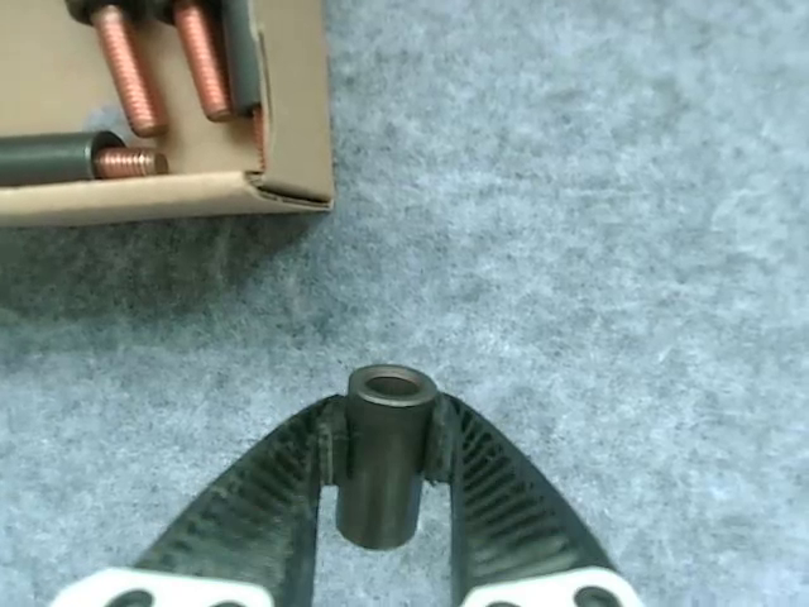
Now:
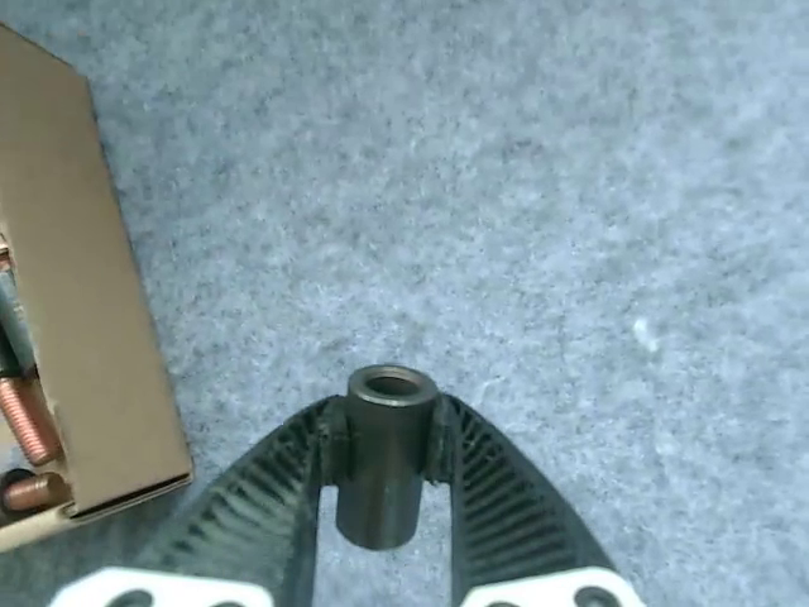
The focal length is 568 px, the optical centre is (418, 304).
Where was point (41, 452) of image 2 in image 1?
[146, 119]
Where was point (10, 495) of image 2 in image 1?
[103, 161]
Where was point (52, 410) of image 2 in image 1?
[255, 38]
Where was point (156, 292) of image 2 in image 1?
out of view
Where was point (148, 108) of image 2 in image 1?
out of view
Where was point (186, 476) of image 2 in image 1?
[328, 201]
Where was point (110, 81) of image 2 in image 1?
out of view
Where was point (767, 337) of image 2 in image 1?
out of view
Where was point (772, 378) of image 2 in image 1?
out of view
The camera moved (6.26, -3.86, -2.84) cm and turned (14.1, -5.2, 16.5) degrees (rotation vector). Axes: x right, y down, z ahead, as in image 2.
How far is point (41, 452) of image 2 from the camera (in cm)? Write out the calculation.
Match in image 1: (146, 119)
Lens distortion: small
Corrected for the turn = (146, 119) rotated by (-14.1, 5.2, -16.5) degrees = (195, 338)
Disparity in x = 195 - 41 = 154 px
Pixels from centre = 195 - 418 = -223 px
Depth = (focal length × move right - pixels from centre × move ahead) / disparity = (568 × 6.26 - (-223) × (-2.84)) / 154 = (3555.68 - 633.32) / 154 = 2922.36 / 154 = 19.0 cm
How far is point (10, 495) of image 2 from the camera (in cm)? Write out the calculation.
Match in image 1: (103, 161)
Lens distortion: small
Corrected for the turn = (103, 161) rotated by (-14.1, 5.2, -16.5) degrees = (164, 387)
Disparity in x = 164 - 10 = 154 px
Pixels from centre = 164 - 418 = -254 px
Depth = (focal length × move right - pixels from centre × move ahead) / disparity = (568 × 6.26 - (-254) × (-2.84)) / 154 = (3555.68 - 721.36) / 154 = 2834.32 / 154 = 18.4 cm
